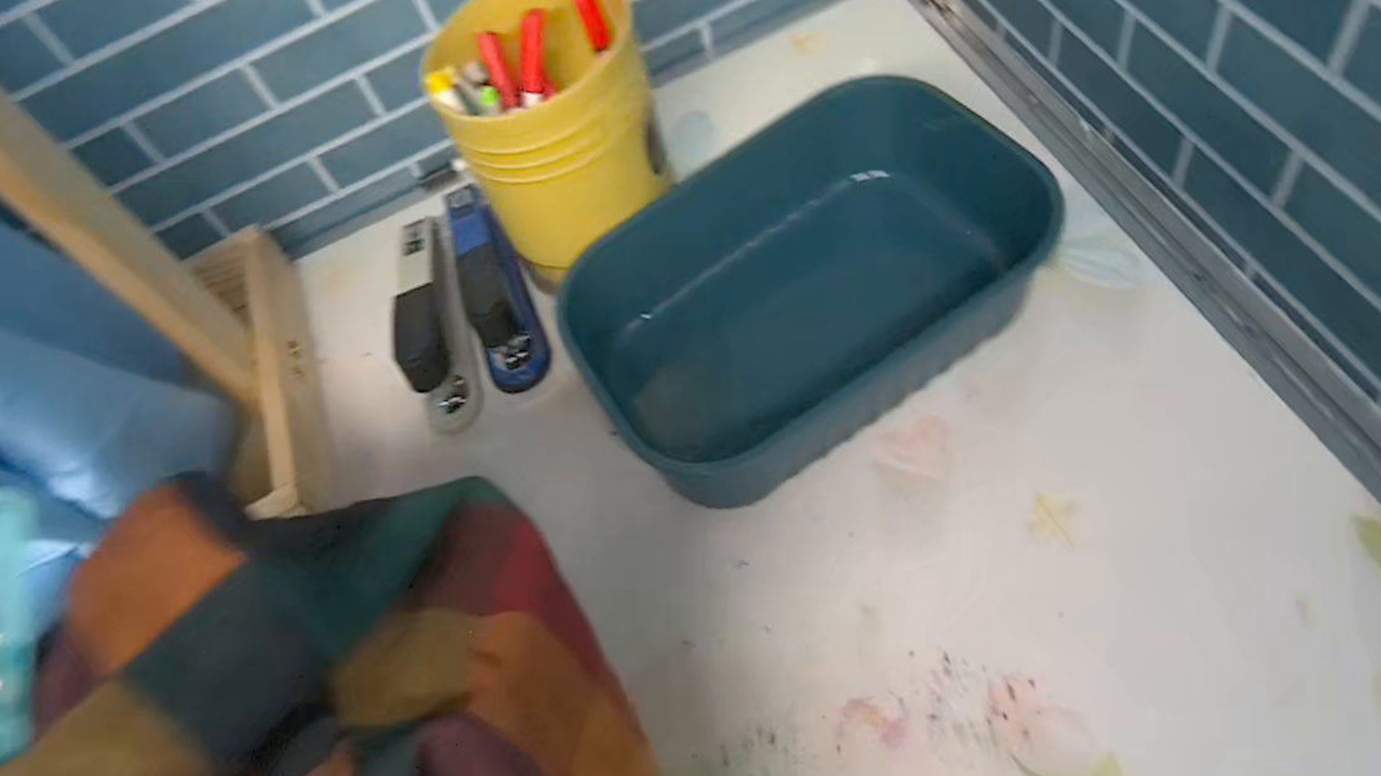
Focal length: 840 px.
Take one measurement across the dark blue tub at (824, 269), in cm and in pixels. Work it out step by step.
Real size: about 25.8 cm
Opposite edges: (611, 416), (1009, 140)
Size in pixels = sqrt((1009 - 611)^2 + (416 - 140)^2) = 484 px
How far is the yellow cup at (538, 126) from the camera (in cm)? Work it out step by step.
Real size: about 10.5 cm
Opposite edges: (469, 167), (643, 65)
Size in pixels = sqrt((643 - 469)^2 + (167 - 65)^2) = 202 px
Distance from the camera = focal length * real size / size in pixels = 840 * 10.5 / 202 = 43.7 cm
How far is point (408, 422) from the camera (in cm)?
54.0
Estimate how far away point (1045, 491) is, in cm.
41.1
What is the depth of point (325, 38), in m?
0.590
